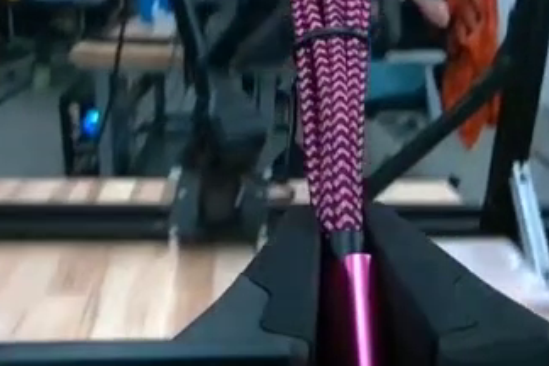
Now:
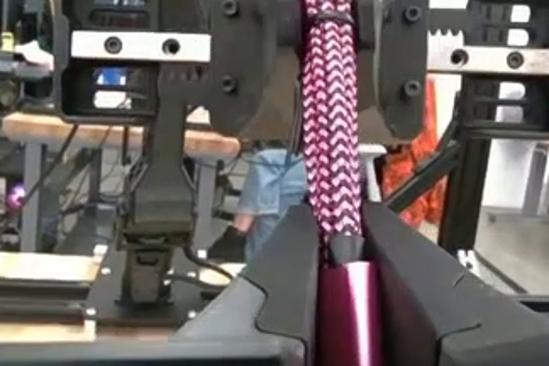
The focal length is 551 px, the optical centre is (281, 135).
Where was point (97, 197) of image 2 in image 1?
[163, 117]
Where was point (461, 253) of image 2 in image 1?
[516, 167]
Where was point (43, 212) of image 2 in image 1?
[116, 133]
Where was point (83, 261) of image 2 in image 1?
[161, 184]
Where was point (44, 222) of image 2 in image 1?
[118, 142]
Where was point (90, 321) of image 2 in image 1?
[173, 239]
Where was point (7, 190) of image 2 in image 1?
[81, 115]
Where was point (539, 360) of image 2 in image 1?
on the gripper
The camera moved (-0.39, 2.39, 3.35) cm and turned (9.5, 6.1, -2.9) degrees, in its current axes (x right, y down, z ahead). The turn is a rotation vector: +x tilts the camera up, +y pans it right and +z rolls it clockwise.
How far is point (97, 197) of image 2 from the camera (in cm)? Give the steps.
Same point in image 1: (163, 117)
Lens distortion: small
Corrected for the turn = (163, 117) rotated by (-9.5, -6.1, 2.9) degrees = (97, 202)
Parallax in y = 202 - 197 = 5 px, too small to triangulate
Estimated depth ≈ 283.0 cm
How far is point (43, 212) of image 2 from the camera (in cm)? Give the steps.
Same point in image 1: (116, 133)
Lens distortion: small
Corrected for the turn = (116, 133) rotated by (-9.5, -6.1, 2.9) degrees = (45, 217)
Parallax in y = 217 - 212 = 5 px, too small to triangulate
Estimated depth ≈ 198.5 cm
